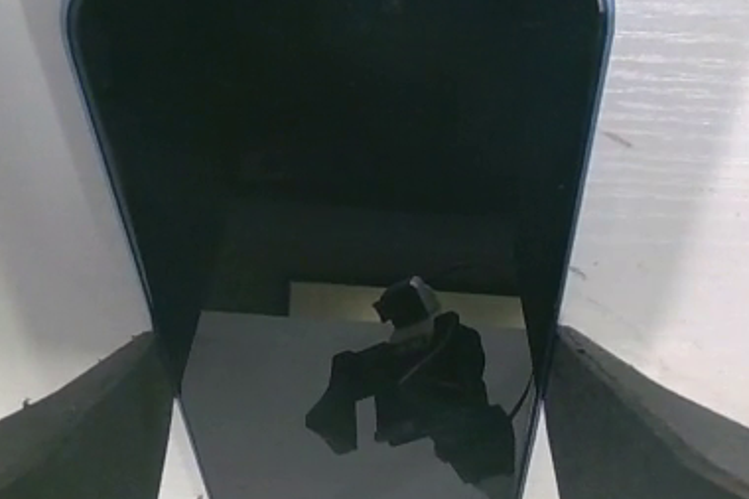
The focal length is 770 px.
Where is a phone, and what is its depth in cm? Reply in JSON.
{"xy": [343, 117], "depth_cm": 10.6}
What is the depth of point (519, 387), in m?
0.148
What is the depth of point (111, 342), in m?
0.146
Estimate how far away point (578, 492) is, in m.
0.121
